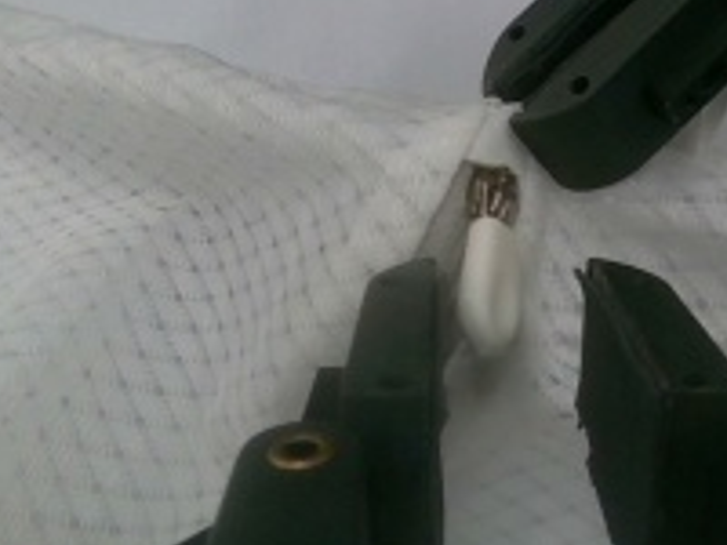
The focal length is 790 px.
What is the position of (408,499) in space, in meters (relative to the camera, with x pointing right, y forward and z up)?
(0.004, 0.072, -0.021)

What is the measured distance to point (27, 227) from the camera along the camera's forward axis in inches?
7.30

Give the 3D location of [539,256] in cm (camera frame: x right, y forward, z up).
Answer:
(2.6, 11.4, 0.2)

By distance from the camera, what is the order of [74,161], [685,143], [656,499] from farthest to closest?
[74,161], [685,143], [656,499]

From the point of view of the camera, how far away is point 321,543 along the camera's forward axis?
5.9 cm

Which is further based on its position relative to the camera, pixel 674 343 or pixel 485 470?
pixel 485 470

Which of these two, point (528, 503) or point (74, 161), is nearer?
point (528, 503)

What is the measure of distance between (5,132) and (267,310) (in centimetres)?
9.8

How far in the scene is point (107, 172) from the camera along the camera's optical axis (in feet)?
0.61

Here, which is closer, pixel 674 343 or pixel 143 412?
pixel 674 343

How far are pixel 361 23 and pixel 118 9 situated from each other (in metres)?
0.07

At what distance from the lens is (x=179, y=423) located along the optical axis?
0.15 metres

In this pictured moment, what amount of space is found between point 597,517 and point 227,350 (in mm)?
75

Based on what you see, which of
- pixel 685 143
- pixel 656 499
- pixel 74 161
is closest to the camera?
pixel 656 499

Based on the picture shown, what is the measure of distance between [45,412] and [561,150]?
0.10 metres

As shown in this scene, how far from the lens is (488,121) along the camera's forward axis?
0.363 feet

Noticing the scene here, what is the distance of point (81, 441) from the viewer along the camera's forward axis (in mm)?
148

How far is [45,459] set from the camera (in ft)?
0.48

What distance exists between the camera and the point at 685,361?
0.235 feet

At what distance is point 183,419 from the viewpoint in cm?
14.6

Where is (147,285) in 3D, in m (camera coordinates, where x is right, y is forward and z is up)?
(-0.043, 0.163, -0.003)

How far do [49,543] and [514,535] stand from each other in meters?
0.08
